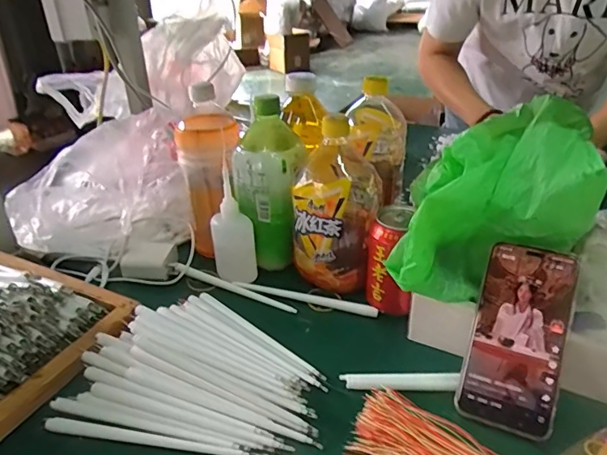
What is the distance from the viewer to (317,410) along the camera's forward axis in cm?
43.8

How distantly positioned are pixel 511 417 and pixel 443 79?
0.820 meters

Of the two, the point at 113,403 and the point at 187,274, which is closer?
the point at 113,403

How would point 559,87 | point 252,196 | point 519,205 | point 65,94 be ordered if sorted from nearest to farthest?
point 519,205 → point 252,196 → point 65,94 → point 559,87

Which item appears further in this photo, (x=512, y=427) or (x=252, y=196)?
(x=252, y=196)

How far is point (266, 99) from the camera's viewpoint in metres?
0.553

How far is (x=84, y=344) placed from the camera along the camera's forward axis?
0.496m

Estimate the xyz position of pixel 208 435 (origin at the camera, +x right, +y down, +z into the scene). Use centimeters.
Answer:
(-8.2, 18.0, 41.8)

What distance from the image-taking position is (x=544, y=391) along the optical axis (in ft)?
1.355

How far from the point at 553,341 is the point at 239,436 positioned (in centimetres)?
28.5

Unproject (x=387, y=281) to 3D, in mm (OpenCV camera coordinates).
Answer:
(93, 60, 536)

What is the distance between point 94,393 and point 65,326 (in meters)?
0.101

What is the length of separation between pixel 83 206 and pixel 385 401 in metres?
0.498

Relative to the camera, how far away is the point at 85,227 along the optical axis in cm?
69.2

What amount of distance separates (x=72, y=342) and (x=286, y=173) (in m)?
0.295

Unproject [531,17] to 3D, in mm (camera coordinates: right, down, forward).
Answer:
(416, -383, 884)

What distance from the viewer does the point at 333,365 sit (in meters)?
0.488

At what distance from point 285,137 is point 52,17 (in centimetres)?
52.0

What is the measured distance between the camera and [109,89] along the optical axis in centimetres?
91.4

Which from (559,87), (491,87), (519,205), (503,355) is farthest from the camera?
(491,87)

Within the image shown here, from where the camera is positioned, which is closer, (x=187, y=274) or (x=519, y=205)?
(x=519, y=205)

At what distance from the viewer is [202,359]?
475mm

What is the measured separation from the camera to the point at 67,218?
691mm
